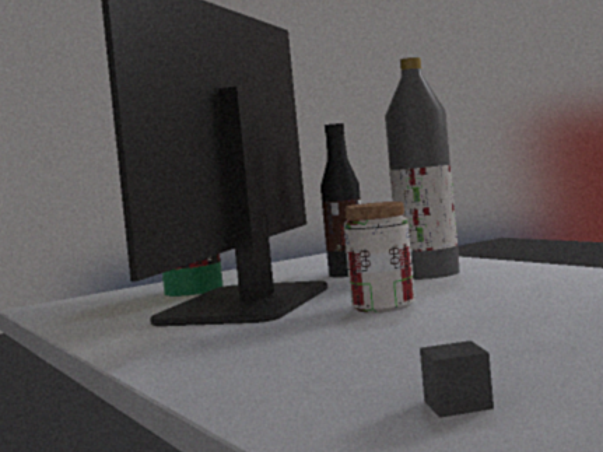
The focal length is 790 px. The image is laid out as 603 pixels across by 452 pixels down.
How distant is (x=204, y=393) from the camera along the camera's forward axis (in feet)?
2.15

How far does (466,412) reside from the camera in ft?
1.75

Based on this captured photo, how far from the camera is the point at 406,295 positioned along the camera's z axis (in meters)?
0.90

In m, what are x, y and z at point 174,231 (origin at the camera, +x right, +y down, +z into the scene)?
(-0.137, 0.005, 0.871)

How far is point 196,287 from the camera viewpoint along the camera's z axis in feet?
3.84

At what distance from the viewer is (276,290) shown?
3.517ft

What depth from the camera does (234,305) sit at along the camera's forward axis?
0.99 meters

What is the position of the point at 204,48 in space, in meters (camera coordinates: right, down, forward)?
(-0.117, -0.217, 0.964)

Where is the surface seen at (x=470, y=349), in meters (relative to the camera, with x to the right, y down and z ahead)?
(0.118, 0.086, 0.548)

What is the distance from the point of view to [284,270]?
132.6cm

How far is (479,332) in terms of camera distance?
29.72 inches

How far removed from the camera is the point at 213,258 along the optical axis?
3.891 feet
